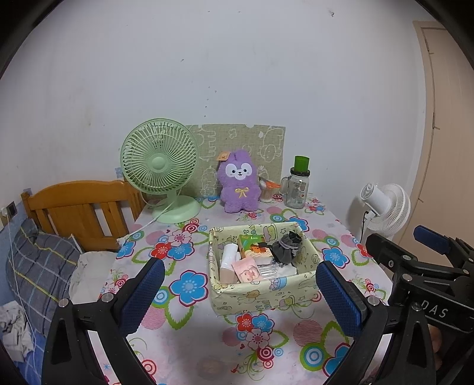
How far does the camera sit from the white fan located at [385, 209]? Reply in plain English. The z-distance from the camera to the white fan located at [385, 209] is 65.4 centimetres.
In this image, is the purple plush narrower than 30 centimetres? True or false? true
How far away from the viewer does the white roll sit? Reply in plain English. Along the camera's viewing axis, the white roll is 32.3 centimetres out.
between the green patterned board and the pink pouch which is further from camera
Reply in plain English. Between the green patterned board and the pink pouch, the object deeper in the scene is the green patterned board.
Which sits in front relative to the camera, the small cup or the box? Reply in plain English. Between the small cup and the box, the one more in the foreground is the box.
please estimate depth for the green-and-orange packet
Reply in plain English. The camera sees the green-and-orange packet at a depth of 34.4 centimetres.
